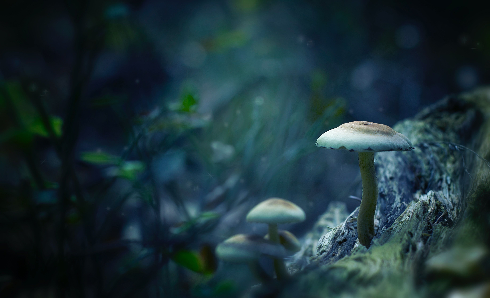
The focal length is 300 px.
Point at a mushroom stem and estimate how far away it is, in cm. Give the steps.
Location: (367, 199)
Edge pixels: (366, 246), (369, 152)
Apparent size = √((369 − 366)² + (246 − 152)²) = 94 px
Physical size ≈ 4.8 cm
Depth = focal length × physical size / apparent size = 300 × 4.8 / 94 = 15.3 cm
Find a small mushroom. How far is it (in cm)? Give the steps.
Location: (366, 150)
Edge pixels: (363, 121), (369, 246)
Apparent size = √((369 − 363)² + (246 − 121)²) = 125 px
Physical size ≈ 5.6 cm
Depth = focal length × physical size / apparent size = 300 × 5.6 / 125 = 13.4 cm
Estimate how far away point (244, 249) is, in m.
0.127
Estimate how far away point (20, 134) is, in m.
0.124
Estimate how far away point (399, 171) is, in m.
0.216
